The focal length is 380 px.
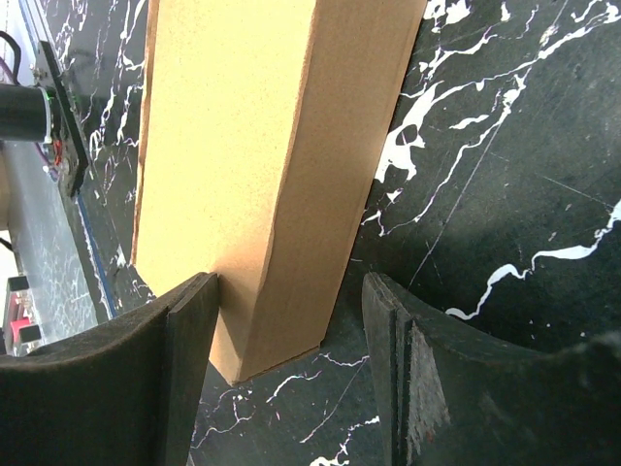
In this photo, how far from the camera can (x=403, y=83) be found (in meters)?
0.139

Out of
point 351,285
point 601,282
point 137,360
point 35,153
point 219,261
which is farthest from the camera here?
point 35,153

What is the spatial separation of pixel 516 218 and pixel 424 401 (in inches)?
2.66

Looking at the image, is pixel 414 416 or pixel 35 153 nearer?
pixel 414 416

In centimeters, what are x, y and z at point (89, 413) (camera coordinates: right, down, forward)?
(-3.7, 2.9, 6.2)

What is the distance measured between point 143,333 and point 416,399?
6.4 cm

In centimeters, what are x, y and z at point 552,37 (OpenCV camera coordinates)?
(6.8, -5.6, 10.6)

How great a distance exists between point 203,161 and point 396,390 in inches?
4.07

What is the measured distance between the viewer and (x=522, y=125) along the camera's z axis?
113mm

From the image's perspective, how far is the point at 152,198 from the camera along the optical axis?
17.6cm

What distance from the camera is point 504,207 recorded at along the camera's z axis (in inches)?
4.70

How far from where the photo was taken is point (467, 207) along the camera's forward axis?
0.127 m

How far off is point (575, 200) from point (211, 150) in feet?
0.386

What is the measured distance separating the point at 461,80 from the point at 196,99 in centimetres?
9.4

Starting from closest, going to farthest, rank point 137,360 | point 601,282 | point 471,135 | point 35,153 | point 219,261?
point 137,360 < point 601,282 < point 471,135 < point 219,261 < point 35,153

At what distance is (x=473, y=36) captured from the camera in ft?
0.394

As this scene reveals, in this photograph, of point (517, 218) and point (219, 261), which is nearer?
point (517, 218)

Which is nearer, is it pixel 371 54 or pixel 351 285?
pixel 371 54

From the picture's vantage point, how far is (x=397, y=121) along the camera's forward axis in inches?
5.60

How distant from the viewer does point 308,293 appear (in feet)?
0.496

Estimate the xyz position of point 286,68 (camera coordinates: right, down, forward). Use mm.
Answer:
(-7, -48, 108)

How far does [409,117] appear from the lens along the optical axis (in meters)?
0.138

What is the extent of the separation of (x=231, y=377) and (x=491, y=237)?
0.351 ft
